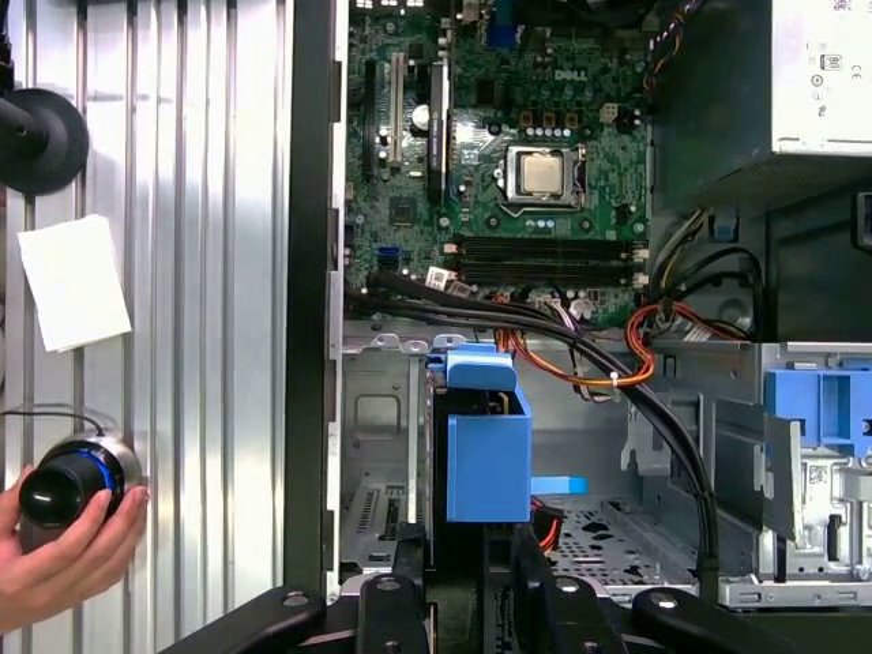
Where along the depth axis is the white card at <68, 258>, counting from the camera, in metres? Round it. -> Somewhere near 0.42 metres.
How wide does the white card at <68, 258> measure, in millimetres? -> 68 millimetres wide.
